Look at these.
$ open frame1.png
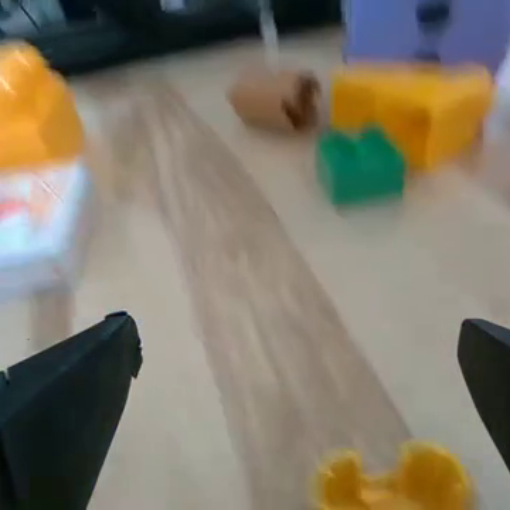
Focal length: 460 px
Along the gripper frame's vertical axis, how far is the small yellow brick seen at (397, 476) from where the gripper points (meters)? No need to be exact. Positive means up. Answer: -0.03
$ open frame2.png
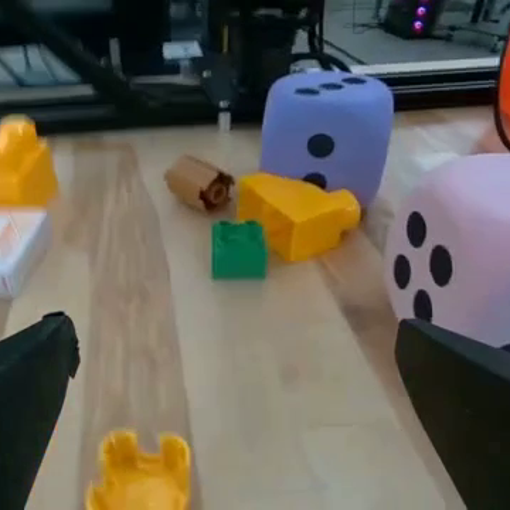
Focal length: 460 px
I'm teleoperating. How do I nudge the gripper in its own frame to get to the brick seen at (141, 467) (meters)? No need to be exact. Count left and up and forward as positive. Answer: (+0.03, -0.08, +0.04)
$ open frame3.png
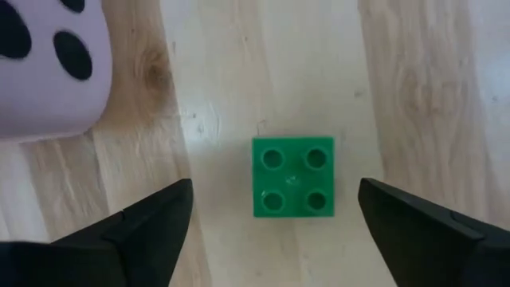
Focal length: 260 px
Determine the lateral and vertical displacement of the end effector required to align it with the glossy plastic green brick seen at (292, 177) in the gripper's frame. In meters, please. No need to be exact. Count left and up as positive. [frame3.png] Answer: (+0.00, +0.01)
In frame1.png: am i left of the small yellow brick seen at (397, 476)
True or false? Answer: True.
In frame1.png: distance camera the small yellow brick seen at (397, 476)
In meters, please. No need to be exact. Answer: 0.10
